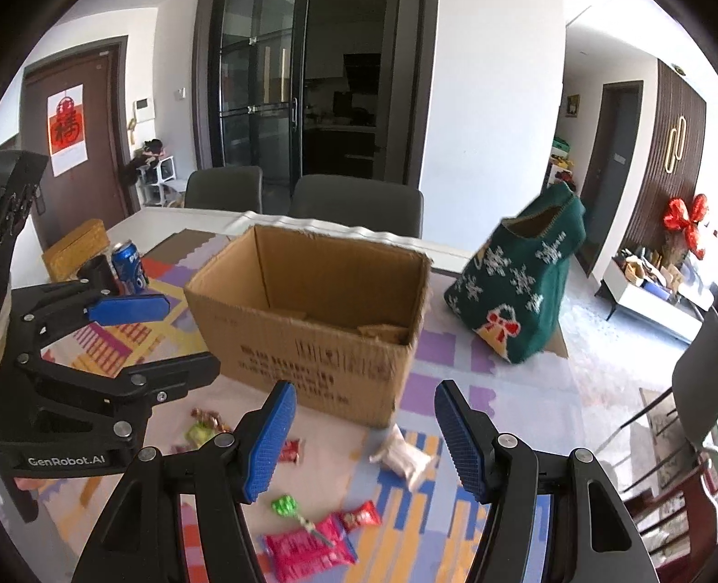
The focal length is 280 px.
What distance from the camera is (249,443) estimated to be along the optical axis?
7.2cm

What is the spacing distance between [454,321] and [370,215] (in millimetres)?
398

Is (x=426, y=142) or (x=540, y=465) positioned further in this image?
(x=426, y=142)

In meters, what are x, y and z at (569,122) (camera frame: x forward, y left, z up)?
(2.530, -2.841, 2.395)

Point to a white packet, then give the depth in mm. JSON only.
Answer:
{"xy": [405, 456], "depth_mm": 245}

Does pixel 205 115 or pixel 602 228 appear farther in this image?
pixel 602 228

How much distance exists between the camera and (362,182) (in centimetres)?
72.3

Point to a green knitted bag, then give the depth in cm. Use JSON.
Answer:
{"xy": [517, 287], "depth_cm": 32.9}

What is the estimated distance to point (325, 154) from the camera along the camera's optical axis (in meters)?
3.330

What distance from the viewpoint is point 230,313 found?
0.238 meters

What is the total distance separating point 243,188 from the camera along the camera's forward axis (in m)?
0.891

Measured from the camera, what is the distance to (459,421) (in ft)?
0.276

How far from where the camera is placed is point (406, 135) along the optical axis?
53.34 inches

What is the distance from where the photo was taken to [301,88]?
128.8 centimetres

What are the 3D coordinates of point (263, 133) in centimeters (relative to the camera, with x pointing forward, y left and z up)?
(154.4, 61.6, 102.4)

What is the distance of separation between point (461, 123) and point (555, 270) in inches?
42.57

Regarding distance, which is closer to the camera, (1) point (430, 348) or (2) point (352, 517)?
(2) point (352, 517)

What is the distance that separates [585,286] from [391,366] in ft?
8.764

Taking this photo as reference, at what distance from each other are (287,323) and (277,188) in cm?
177.0
